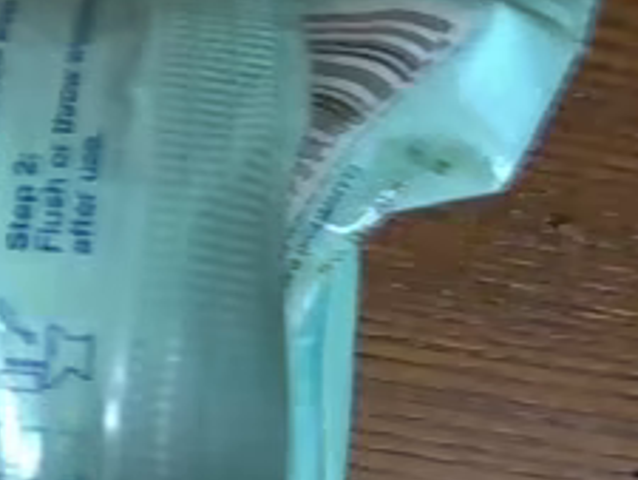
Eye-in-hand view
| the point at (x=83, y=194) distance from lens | 0.07 m |
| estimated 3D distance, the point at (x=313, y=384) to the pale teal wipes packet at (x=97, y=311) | 0.05 m |
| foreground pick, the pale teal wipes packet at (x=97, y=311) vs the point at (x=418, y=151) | the pale teal wipes packet at (x=97, y=311) |
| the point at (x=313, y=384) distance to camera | 0.11 m |
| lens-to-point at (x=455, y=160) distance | 0.09 m |
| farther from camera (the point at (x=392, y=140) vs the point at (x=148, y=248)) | the point at (x=392, y=140) |
